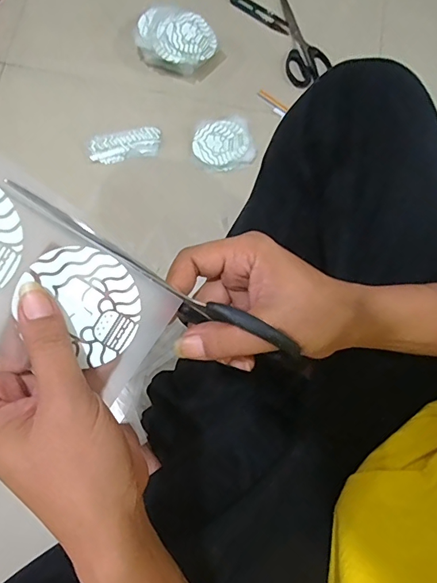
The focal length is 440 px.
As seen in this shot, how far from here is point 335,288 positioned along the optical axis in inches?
11.82

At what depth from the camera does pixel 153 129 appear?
0.705 m

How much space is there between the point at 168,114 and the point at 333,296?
1.742ft

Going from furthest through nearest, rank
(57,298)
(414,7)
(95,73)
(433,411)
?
(414,7) → (95,73) → (433,411) → (57,298)

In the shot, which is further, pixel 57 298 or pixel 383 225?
pixel 383 225

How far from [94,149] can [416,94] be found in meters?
0.445

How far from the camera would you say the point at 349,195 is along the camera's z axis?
41.0 cm

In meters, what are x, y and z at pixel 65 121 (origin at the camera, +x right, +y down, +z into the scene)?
(-0.238, -0.260, 0.694)

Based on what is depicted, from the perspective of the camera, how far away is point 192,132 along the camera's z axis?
0.715 m

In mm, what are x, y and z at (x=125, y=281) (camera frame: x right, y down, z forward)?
(-53, -5, 248)

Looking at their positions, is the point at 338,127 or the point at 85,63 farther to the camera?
the point at 85,63

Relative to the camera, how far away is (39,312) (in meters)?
0.226

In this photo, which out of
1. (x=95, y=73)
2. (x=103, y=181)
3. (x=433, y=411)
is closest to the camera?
(x=433, y=411)

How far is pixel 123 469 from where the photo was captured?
219mm

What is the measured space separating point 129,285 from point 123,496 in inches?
4.48

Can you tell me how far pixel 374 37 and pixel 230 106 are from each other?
12.43 inches

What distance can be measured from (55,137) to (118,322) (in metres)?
0.538

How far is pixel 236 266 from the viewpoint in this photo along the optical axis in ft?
0.977

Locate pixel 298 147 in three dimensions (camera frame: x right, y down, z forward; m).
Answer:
(0.073, -0.132, 0.427)

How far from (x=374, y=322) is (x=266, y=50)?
630 mm

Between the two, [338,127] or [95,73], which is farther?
[95,73]

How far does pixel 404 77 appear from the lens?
427mm

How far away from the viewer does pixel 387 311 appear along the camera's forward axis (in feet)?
1.028
